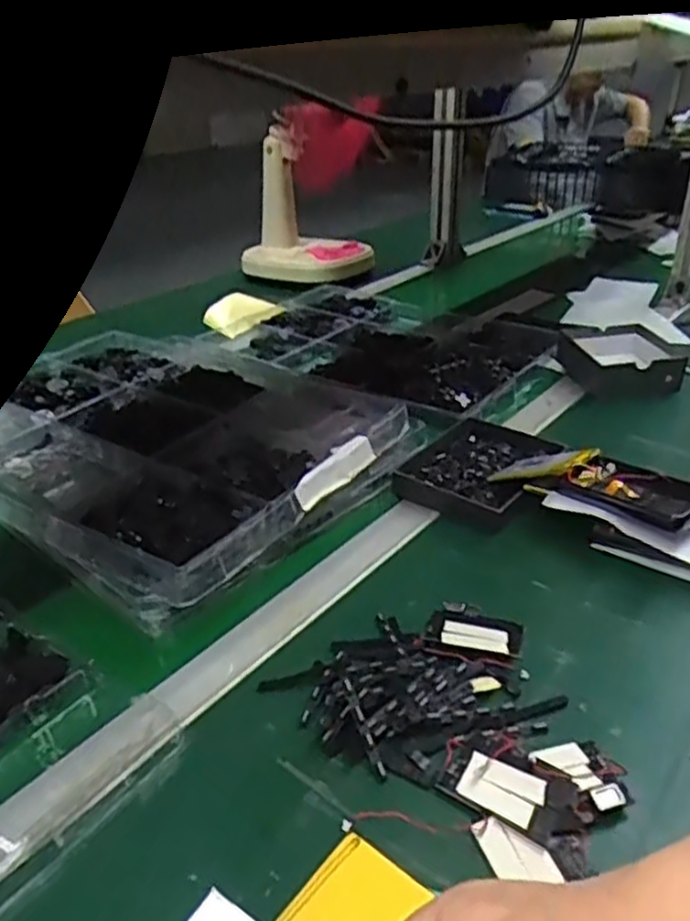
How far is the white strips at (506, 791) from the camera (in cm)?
39.6
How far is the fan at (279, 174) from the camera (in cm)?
134.4
